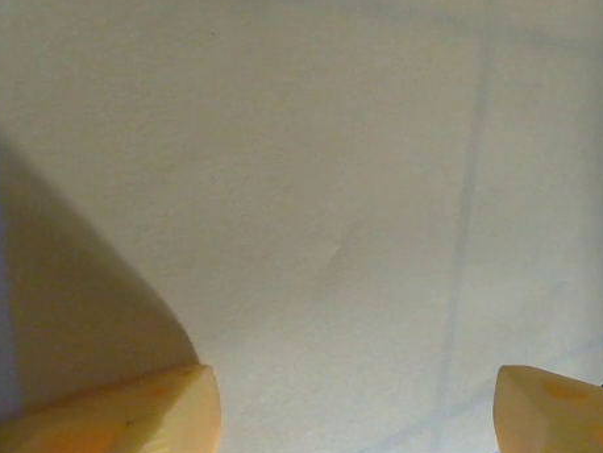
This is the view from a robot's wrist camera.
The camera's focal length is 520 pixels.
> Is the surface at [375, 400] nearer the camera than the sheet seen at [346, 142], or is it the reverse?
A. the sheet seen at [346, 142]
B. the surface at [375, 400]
A
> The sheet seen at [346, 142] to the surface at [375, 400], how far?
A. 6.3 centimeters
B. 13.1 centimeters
A
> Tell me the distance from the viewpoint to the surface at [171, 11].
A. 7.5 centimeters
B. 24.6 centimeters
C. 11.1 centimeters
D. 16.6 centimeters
A
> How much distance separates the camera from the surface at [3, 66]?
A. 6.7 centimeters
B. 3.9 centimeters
A
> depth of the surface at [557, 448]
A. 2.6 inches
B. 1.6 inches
A
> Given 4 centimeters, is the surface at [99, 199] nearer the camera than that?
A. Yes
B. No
B
